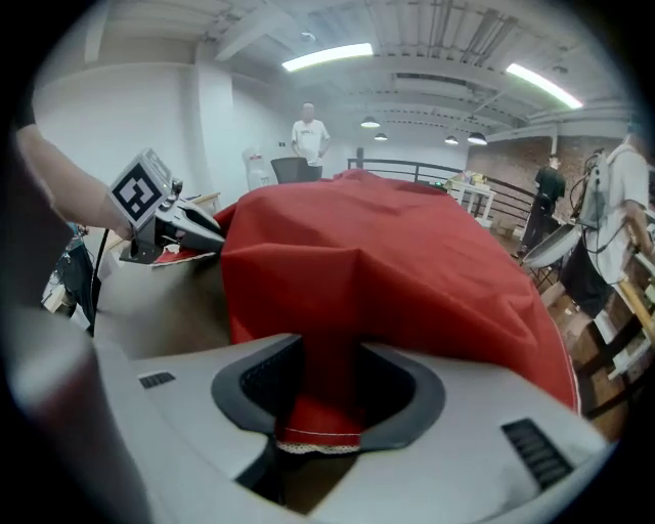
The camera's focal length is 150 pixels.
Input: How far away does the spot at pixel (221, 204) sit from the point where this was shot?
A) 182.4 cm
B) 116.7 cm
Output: A)
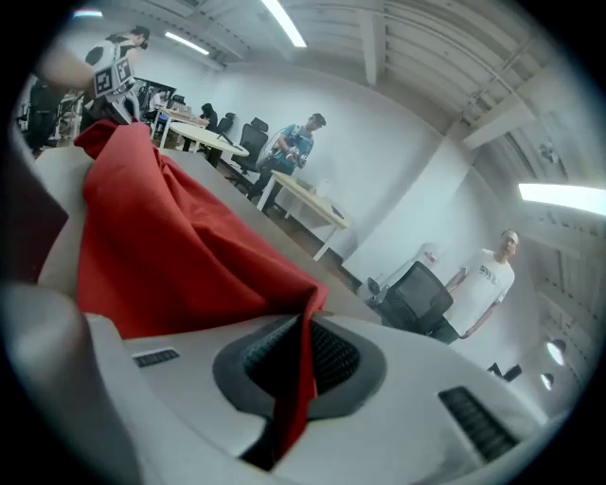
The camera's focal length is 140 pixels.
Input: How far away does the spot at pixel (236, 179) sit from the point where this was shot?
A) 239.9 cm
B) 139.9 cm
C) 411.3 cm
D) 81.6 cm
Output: A)
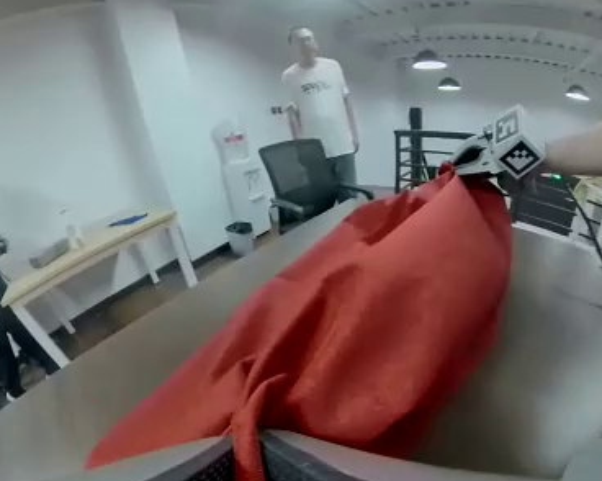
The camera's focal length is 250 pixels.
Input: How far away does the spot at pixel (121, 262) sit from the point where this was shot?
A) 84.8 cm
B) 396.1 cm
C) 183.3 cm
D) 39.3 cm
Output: C)
